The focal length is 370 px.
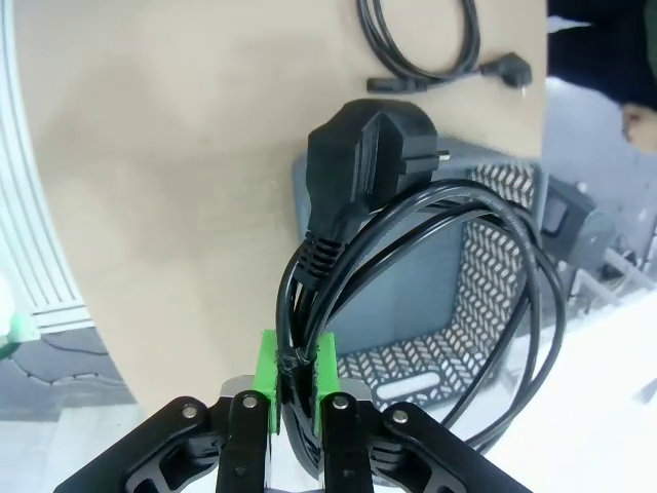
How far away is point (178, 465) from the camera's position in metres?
0.086

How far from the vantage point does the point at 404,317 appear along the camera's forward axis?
499 mm

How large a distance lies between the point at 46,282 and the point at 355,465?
63.4cm

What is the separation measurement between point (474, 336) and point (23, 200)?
687 mm

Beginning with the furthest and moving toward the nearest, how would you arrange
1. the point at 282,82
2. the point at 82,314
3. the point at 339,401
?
the point at 82,314
the point at 282,82
the point at 339,401

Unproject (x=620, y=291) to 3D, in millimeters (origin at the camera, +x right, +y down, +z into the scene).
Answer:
(2077, 262, 2081)

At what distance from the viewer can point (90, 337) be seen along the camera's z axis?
1352mm

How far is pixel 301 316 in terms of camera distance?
13.0 cm

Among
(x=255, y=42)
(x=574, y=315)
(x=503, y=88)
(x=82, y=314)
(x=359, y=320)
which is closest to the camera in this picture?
(x=255, y=42)

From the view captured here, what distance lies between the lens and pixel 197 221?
37.3cm

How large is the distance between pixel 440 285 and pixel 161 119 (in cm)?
39.0

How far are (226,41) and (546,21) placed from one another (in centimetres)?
37.4

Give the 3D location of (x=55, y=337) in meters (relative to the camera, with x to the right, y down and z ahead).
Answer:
(-1.197, 0.365, 1.307)

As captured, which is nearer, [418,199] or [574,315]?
[418,199]

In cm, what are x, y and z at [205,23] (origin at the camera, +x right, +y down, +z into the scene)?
(-11.2, -21.0, 28.3)

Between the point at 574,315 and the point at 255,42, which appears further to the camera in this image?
the point at 574,315

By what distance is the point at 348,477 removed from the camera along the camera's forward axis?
0.246 feet

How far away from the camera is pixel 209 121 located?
1.079 ft

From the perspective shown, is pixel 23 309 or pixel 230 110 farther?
pixel 23 309

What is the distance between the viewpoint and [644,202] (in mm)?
1781

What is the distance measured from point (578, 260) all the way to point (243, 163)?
144.2 cm

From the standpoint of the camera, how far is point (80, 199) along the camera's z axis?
0.329 m

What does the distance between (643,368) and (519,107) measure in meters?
1.209
